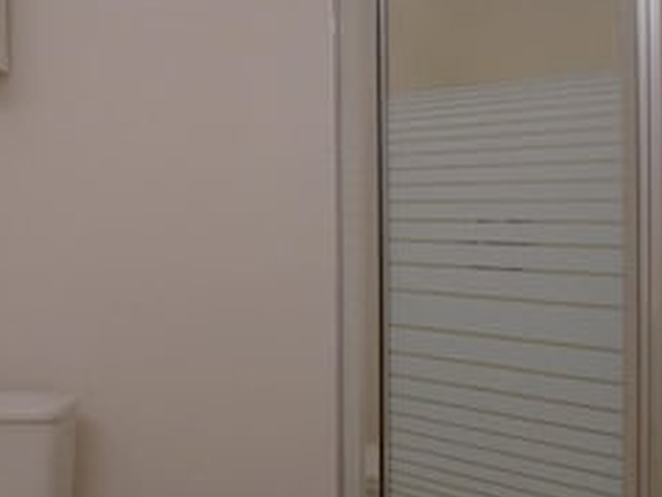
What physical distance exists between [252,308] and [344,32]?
2.52 feet

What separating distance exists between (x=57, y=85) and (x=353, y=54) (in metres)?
0.79

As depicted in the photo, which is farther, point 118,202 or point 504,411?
point 118,202

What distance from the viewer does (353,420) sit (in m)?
1.79

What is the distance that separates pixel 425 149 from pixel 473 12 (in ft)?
1.10

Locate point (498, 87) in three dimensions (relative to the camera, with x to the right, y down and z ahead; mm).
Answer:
(298, -316, 1444)

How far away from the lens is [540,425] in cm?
143

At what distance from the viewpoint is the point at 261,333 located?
1.91m

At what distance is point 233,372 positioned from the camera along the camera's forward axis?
1.90 m

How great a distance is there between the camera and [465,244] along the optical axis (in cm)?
146

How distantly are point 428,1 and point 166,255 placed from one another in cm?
90

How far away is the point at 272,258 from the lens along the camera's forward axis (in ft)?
6.23

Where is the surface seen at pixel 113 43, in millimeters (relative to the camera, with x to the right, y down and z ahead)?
(-598, -560, 1773)

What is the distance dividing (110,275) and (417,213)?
84 cm

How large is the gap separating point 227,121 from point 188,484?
3.28 ft

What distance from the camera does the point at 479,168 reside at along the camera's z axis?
1436 millimetres

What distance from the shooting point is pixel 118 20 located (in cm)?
177

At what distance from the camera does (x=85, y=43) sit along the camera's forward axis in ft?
5.77

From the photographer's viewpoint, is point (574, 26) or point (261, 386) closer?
point (574, 26)

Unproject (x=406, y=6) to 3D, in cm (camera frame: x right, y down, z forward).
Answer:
(14, -52, 155)
